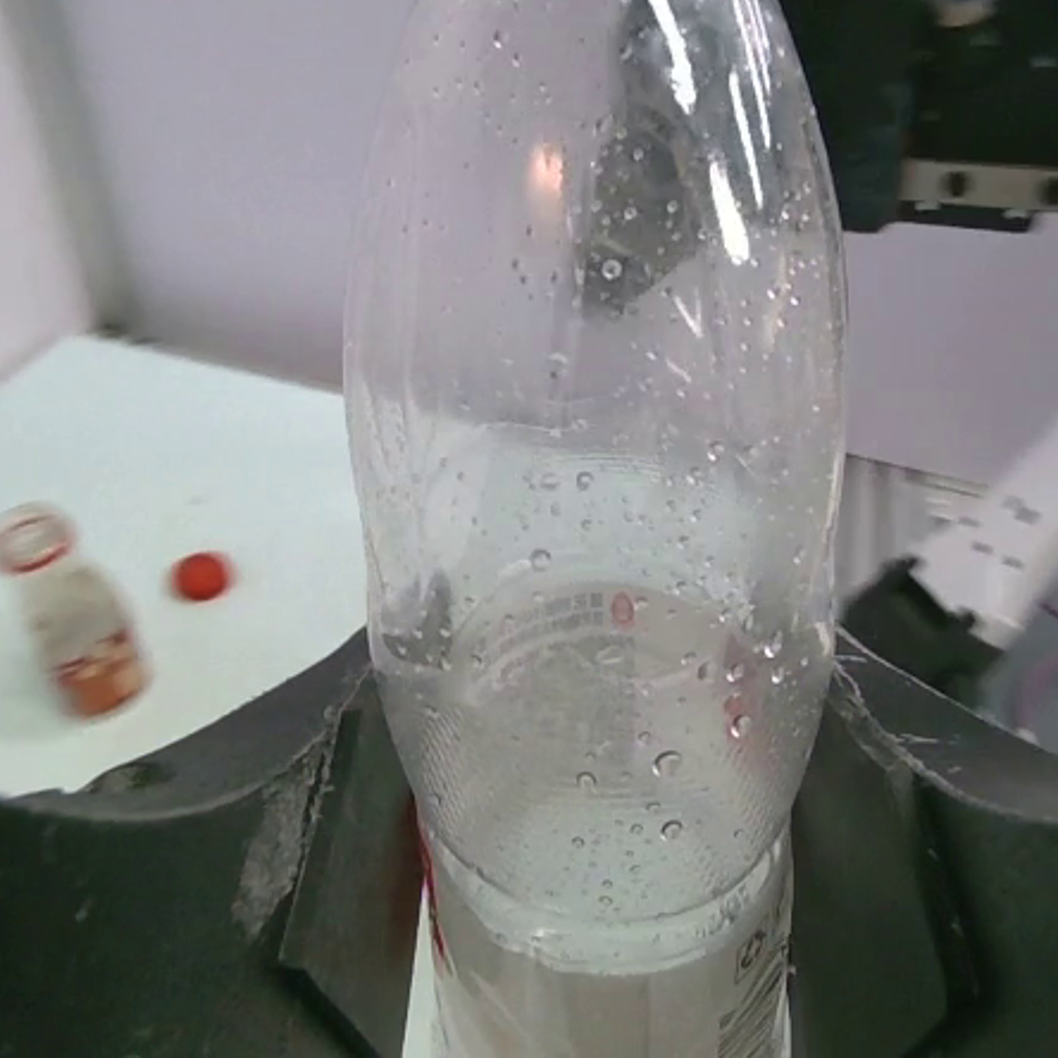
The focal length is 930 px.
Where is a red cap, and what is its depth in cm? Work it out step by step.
Location: (201, 575)
Edge pixels: (170, 576), (232, 576)
Size in pixels = 232 - 170 = 62 px
Actual size ≈ 4.3 cm
Distance = focal length * actual size / size in pixels = 930 * 4.3 / 62 = 64.5 cm
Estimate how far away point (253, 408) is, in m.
0.83
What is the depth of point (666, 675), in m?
0.10
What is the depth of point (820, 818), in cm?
10.3
